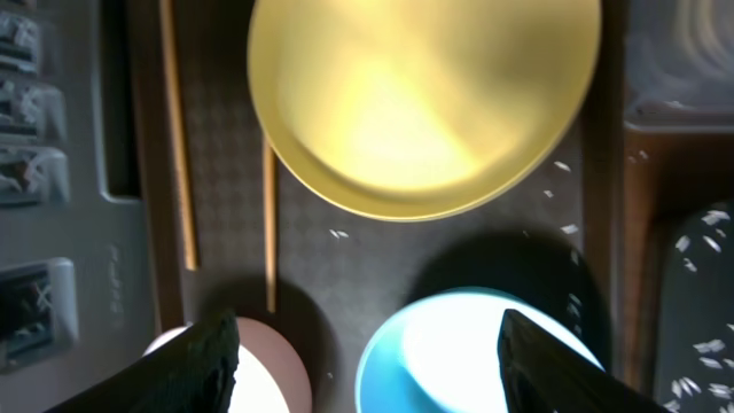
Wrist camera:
The surface at <116, 389> has a depth from the camera of 6.2 cm.
Between the surface at <112, 158> and the surface at <499, 312>, the nearer to the camera turns out to be the surface at <499, 312>.
The surface at <500, 60> has a depth from the camera of 19.6 cm.
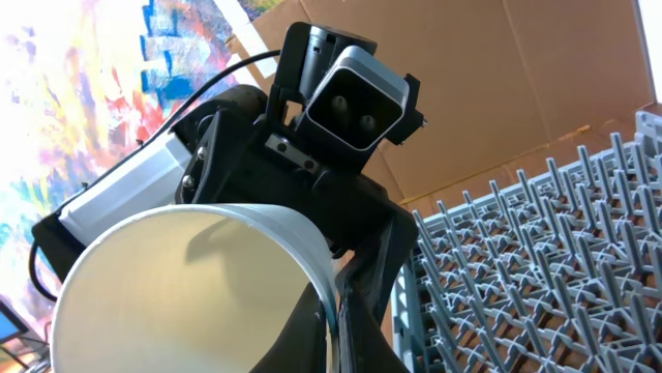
The surface at <499, 78> has a depth from the camera of 77.4 cm.
Between the surface at <74, 216> and the surface at <394, 105>, the nearer to the camera turns out to be the surface at <394, 105>.
The surface at <84, 322> has a depth from the camera of 9.3 cm.
